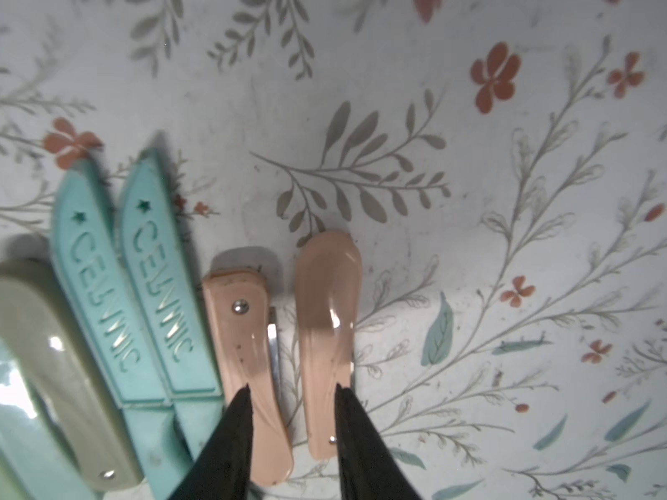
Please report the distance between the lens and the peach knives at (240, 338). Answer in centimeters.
9.6 cm.

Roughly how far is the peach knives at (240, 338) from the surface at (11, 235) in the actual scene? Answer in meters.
0.078 m.

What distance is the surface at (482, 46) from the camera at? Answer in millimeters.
89 mm.

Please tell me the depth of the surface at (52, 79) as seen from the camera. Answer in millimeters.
65 mm.

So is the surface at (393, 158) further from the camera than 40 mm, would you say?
Yes.

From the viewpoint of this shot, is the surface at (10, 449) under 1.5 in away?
No.

